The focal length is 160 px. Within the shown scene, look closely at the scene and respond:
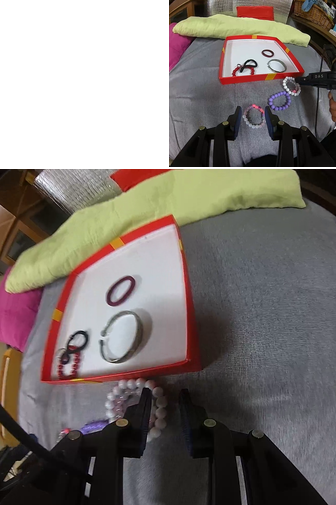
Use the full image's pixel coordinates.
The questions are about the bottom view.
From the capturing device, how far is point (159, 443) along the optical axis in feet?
0.382

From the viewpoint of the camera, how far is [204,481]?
0.284 feet

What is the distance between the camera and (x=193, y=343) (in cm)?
12.2

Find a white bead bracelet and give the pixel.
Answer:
(134, 401)

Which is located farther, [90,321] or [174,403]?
[90,321]

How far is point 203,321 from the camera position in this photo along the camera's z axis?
0.482ft

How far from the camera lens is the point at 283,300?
12.2cm

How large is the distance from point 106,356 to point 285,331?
18.9 centimetres

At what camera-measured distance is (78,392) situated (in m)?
0.182

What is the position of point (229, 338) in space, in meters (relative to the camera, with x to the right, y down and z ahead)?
(0.053, 0.000, 0.131)

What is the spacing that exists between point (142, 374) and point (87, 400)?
100mm

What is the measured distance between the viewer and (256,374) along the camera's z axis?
0.358ft

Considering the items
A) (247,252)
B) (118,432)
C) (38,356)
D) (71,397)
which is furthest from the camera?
(38,356)

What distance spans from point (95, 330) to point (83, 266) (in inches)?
8.19

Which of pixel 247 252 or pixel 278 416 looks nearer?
pixel 278 416

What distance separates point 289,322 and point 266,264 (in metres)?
0.078

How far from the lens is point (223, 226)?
202 millimetres

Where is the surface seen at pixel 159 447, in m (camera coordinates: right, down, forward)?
(-0.007, 0.096, 0.114)
